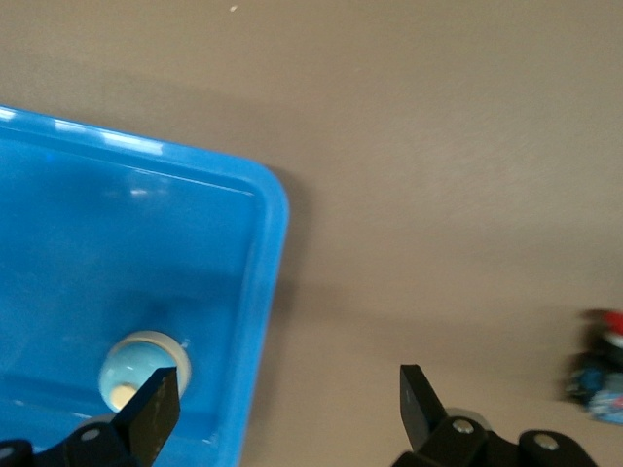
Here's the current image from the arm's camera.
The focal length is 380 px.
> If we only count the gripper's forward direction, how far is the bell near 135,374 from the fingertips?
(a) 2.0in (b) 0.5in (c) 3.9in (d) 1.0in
c
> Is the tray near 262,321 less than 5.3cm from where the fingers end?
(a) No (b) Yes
a
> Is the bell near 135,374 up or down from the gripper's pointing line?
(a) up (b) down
b
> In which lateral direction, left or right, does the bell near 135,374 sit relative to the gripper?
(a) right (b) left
b
